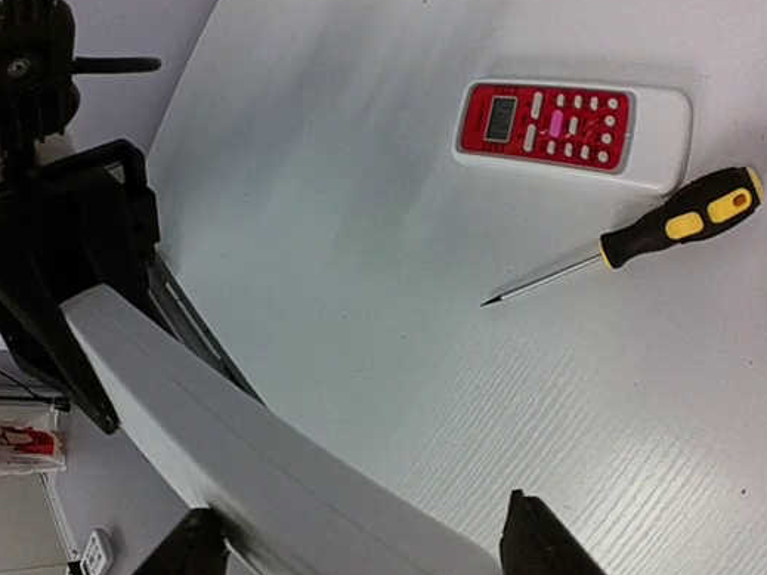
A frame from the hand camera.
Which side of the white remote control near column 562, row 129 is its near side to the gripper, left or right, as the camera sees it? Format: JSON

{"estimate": "left"}

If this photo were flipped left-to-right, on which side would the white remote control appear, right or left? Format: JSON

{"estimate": "left"}

